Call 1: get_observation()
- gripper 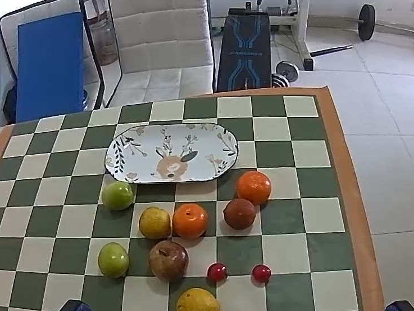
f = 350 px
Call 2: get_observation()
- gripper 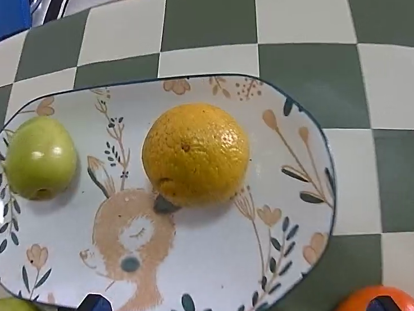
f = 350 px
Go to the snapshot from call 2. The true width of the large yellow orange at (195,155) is 6.1 cm.
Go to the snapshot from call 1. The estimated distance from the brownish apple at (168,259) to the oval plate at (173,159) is 24.8 cm.
